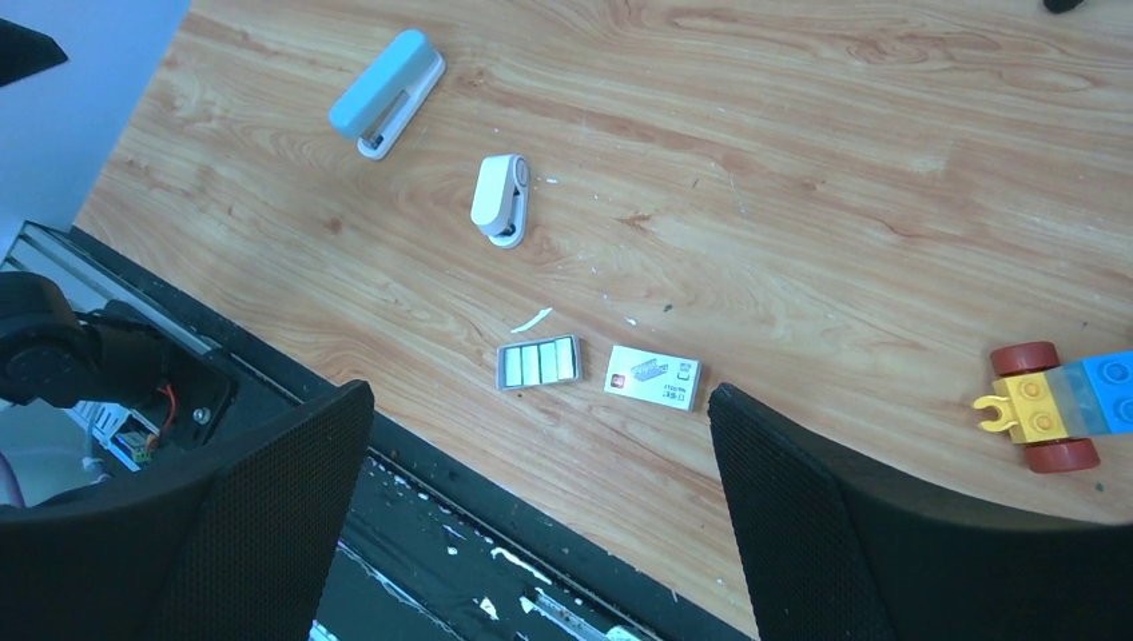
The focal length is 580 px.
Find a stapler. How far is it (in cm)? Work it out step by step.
Location: (376, 107)
Opposite edges: (350, 139), (434, 48)
Apparent size = √((434 - 350)² + (139 - 48)²) = 124 px
Real size ≈ 10.2 cm
Depth = focal length · real size / apparent size = 580 · 10.2 / 124 = 47.7 cm
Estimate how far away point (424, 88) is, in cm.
48.0
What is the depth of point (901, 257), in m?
0.334
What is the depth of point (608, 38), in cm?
43.7
